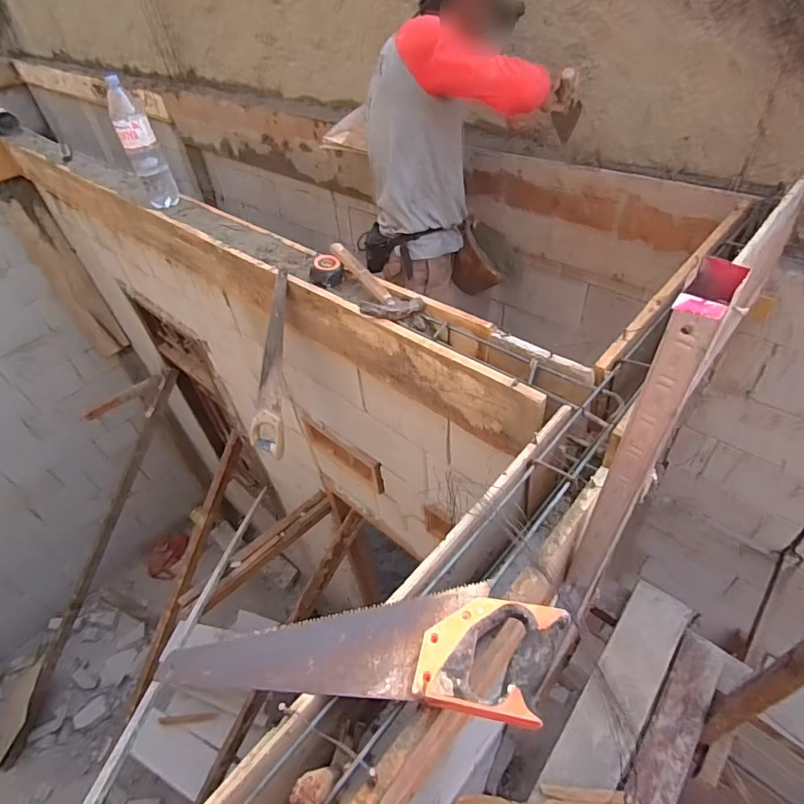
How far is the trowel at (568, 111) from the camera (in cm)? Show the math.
Endpoints: (576, 70), (559, 141)
Real span ≈ 20.0 cm
Span in pixels = √((576 - 559)² + (141 - 70)²) = 73 px
Focal length ≈ 480 px
Depth = focal length × real span / span in pixels = 480 × 20.0 / 73 = 131.5 cm
